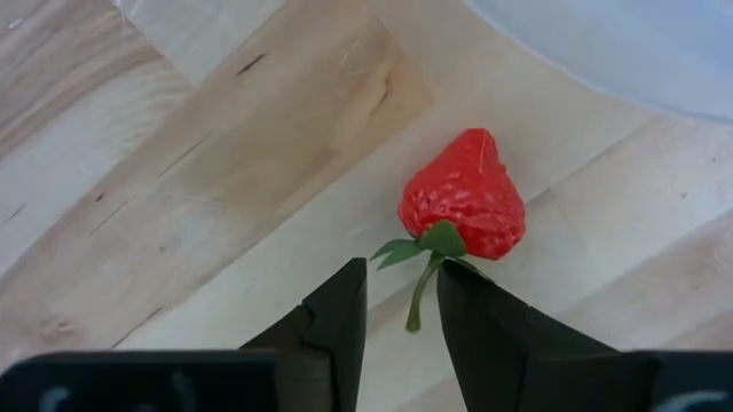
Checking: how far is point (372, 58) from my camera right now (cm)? 10.0
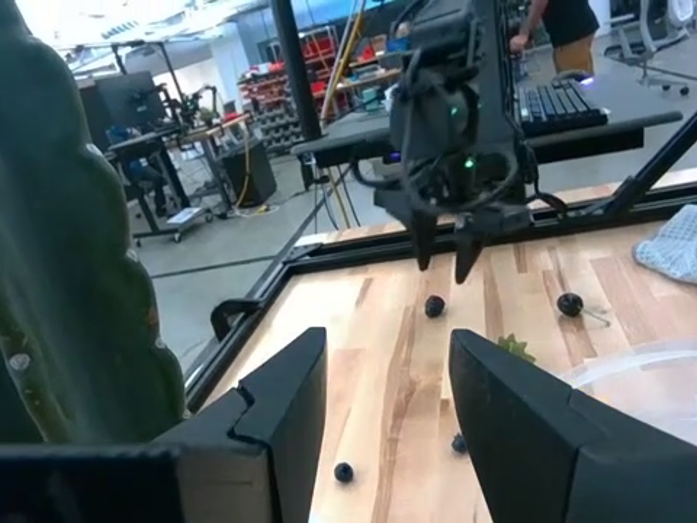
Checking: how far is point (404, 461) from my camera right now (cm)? 50.3
